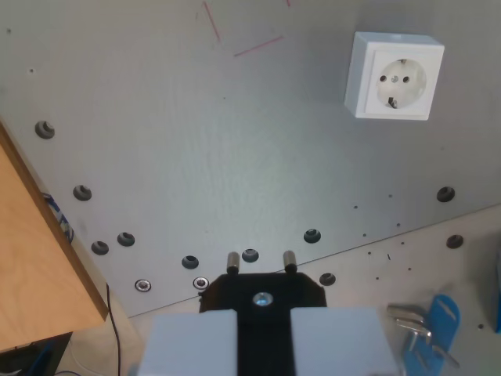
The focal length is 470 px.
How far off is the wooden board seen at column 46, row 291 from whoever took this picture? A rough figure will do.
54 centimetres
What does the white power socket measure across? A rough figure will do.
7 centimetres
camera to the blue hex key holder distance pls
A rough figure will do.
53 centimetres
